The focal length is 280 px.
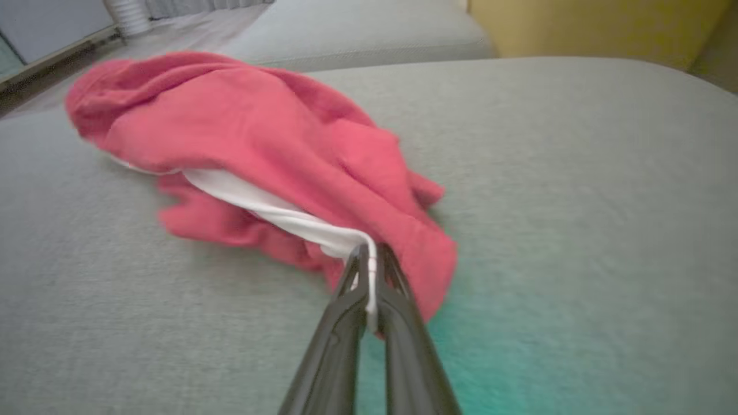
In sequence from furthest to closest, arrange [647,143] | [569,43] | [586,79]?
[569,43], [586,79], [647,143]

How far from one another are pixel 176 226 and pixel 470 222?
0.462ft

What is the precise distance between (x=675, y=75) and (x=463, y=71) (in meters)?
0.240

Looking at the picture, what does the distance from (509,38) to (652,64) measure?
0.837ft

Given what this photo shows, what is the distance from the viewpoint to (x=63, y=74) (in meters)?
1.891

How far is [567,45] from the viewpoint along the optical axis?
0.442 m

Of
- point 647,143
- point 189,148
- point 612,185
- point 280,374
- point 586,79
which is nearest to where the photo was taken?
point 280,374

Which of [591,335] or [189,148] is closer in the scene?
[591,335]

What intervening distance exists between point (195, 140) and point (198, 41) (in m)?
2.633

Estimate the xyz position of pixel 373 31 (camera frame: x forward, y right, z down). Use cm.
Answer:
(52.1, 0.8, -36.8)

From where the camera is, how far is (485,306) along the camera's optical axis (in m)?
0.123

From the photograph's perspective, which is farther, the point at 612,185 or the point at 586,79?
the point at 586,79

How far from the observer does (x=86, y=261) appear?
5.95 inches

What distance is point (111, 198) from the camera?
0.599 ft

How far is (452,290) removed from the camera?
12.8 cm

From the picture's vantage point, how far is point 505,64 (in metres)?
0.319

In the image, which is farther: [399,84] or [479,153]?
[399,84]

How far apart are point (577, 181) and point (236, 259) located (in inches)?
7.74

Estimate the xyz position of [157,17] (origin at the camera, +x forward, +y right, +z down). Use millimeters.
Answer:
(2990, -2332, -2344)

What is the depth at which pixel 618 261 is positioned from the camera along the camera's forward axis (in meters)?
0.132

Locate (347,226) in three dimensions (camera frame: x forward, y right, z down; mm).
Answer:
(117, -9, -2)

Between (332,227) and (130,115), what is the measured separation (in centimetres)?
15.5

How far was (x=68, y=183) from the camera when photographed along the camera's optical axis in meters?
0.200
